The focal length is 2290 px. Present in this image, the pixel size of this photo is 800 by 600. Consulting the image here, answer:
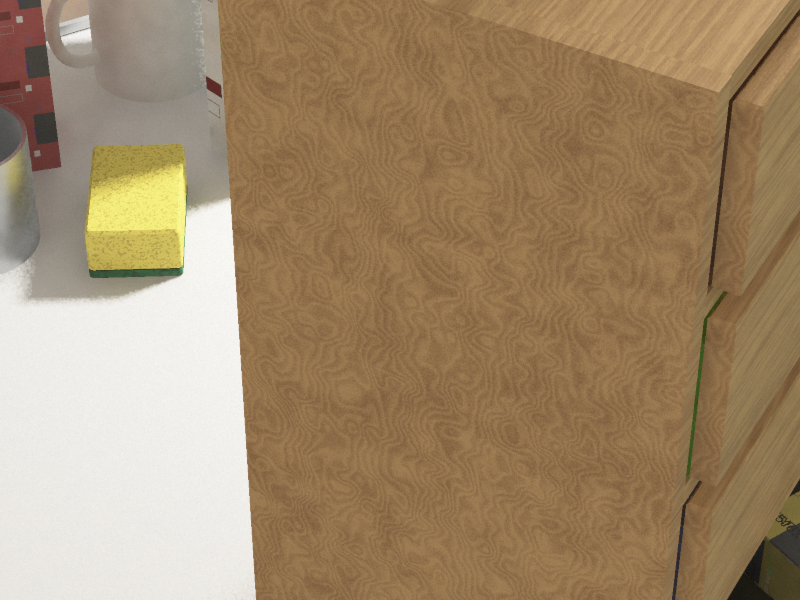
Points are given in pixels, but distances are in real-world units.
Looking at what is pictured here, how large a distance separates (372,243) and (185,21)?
755mm

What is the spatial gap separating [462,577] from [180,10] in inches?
28.37

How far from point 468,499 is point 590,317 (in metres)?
0.14

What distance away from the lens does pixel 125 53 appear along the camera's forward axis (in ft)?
5.43

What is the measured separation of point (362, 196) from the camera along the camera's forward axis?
0.91m

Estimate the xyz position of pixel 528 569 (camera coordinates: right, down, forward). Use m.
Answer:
(0.056, 0.118, 0.999)

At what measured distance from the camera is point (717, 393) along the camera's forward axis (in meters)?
0.90

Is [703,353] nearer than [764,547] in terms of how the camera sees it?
Yes

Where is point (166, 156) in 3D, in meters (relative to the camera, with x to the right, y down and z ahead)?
(-0.160, -0.098, 1.567)

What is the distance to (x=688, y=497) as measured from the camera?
0.97 meters

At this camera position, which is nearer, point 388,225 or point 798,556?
point 388,225

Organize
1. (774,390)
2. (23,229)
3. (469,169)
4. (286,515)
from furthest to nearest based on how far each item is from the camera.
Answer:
(23,229), (286,515), (774,390), (469,169)

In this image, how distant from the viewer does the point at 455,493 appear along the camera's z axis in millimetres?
994

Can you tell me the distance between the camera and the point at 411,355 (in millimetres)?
955

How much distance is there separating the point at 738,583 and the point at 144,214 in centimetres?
53.0

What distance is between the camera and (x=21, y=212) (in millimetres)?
1520

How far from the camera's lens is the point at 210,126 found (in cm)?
162.3
